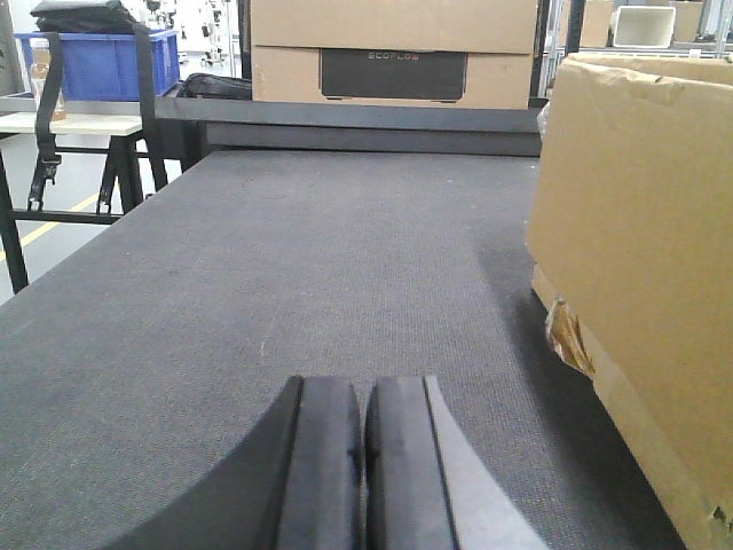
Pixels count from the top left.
Query: Point to the conveyor, then give the depth in inches.
Result: (286, 262), 21.3 inches
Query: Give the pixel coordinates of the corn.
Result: I can't tell, because I don't see any corn.
